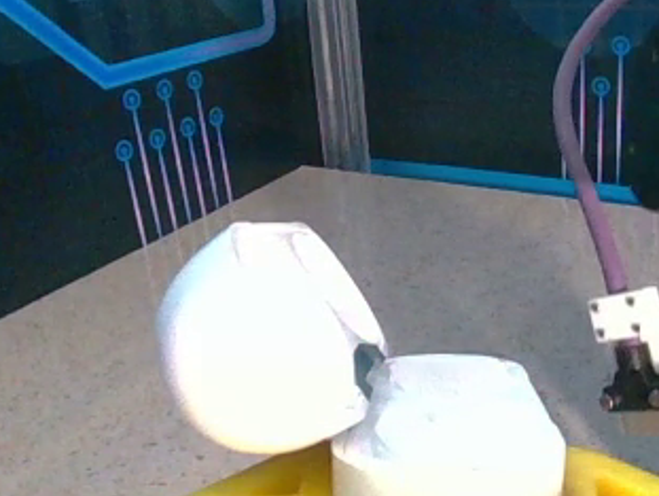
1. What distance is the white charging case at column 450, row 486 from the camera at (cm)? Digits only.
6.6
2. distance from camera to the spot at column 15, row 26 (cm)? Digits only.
61.7
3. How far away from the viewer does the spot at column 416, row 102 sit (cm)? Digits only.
87.4
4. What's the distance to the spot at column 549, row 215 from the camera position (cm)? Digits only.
70.4
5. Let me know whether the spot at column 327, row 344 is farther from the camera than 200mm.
no
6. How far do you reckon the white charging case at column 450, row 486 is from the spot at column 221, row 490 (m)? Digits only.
0.023
